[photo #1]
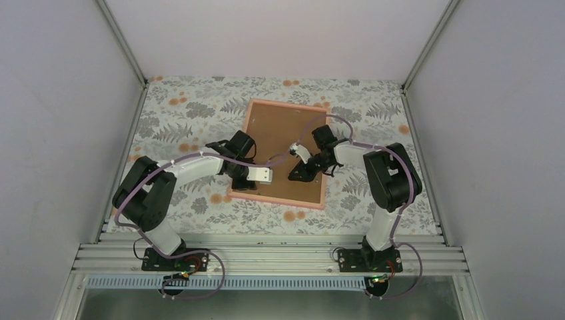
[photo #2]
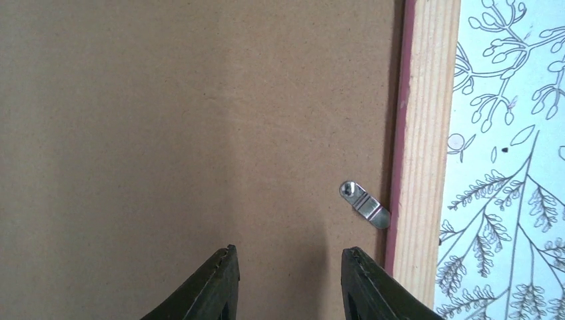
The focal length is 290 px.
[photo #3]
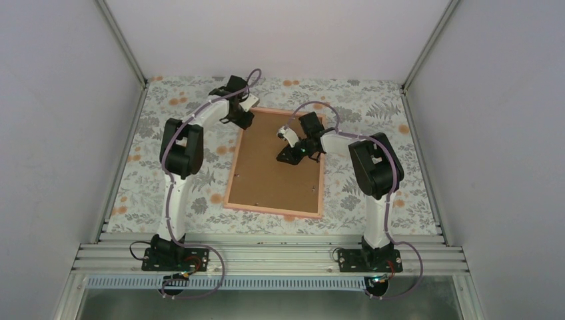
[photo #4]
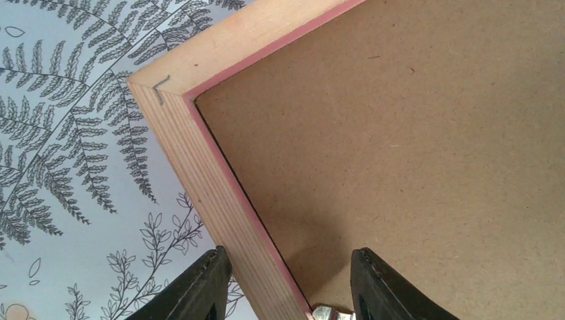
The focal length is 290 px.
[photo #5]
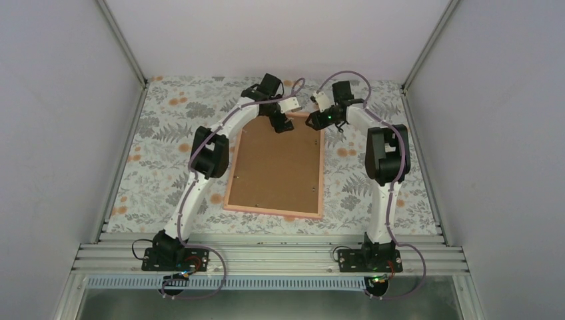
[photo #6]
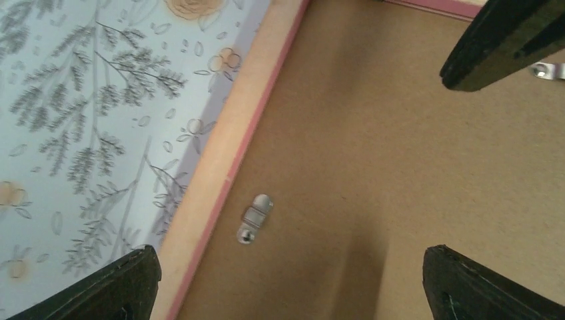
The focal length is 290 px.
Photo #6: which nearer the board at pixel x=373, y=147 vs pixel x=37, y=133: board at pixel x=373, y=147
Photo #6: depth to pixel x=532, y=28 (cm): 6.1
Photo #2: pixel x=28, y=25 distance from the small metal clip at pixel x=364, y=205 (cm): 16.4
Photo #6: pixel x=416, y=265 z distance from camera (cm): 11.5
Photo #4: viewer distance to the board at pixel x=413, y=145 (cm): 11.1
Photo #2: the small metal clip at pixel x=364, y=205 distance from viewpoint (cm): 11.2
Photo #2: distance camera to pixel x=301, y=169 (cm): 11.5
